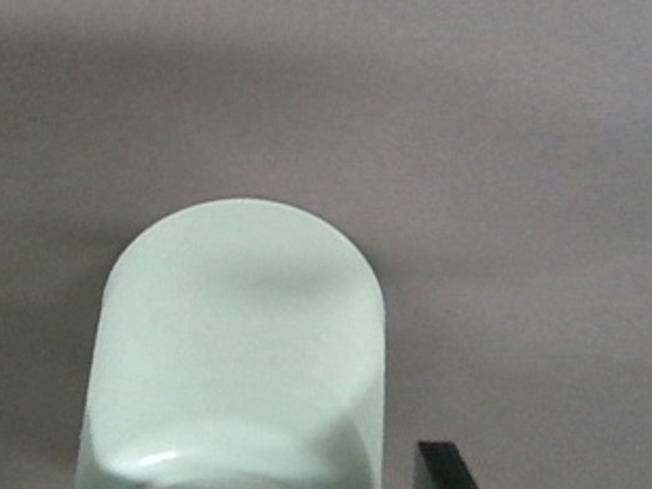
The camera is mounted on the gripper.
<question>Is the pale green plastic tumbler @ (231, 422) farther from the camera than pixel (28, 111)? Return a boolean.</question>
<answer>False</answer>
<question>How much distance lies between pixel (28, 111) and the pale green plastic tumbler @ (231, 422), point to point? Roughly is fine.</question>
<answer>101mm</answer>
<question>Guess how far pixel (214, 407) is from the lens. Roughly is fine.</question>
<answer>145mm</answer>
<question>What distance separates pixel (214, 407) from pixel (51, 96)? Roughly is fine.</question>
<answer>95mm</answer>
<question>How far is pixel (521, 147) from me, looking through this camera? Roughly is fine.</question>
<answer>208mm</answer>
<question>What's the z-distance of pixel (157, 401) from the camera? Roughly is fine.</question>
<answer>150mm</answer>
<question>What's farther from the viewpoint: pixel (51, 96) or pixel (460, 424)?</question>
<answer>Pixel (460, 424)</answer>
